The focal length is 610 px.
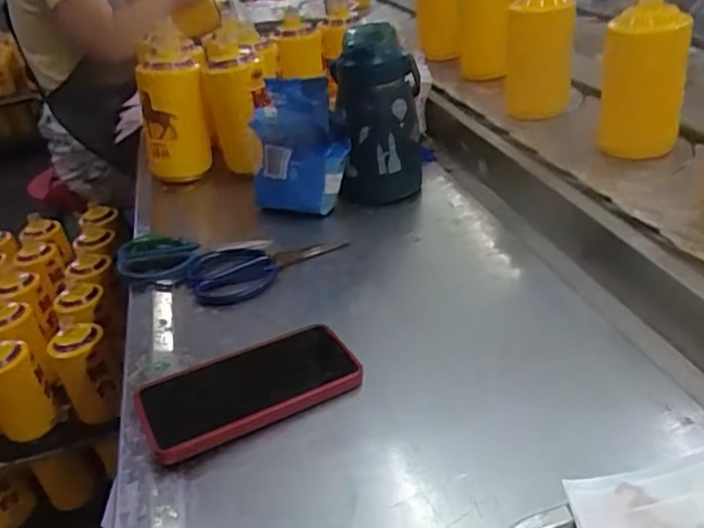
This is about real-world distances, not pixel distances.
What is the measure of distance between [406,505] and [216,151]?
72.1 cm

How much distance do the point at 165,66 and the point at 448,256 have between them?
472 millimetres

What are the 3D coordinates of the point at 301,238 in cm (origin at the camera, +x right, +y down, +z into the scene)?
(-6.0, -3.1, 73.5)

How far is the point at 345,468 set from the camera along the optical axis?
42.0 cm

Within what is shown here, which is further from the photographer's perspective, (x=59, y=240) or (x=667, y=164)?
(x=59, y=240)

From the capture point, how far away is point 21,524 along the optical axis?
1.122 m

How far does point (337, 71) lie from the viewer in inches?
29.89

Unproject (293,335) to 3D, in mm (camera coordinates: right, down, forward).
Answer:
(-52, 63, 540)

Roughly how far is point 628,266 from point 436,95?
1.708 feet

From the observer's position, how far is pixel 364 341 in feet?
1.846

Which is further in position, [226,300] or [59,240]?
[59,240]

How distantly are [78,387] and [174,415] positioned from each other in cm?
60.8

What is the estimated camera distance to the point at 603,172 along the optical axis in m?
0.751

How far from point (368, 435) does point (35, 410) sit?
30.02 inches

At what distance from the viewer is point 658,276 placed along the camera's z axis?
0.564m

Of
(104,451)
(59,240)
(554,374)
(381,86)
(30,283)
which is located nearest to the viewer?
(554,374)

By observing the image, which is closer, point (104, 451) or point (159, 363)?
point (159, 363)

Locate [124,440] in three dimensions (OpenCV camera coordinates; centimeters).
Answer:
(-17.2, 13.3, 46.3)

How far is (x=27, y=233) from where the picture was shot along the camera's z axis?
1.327m

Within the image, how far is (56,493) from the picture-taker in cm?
110.3

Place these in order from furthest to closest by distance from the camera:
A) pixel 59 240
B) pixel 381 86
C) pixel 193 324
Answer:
pixel 59 240 → pixel 381 86 → pixel 193 324

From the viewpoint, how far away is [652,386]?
47.7 cm

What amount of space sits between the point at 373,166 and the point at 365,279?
191 mm
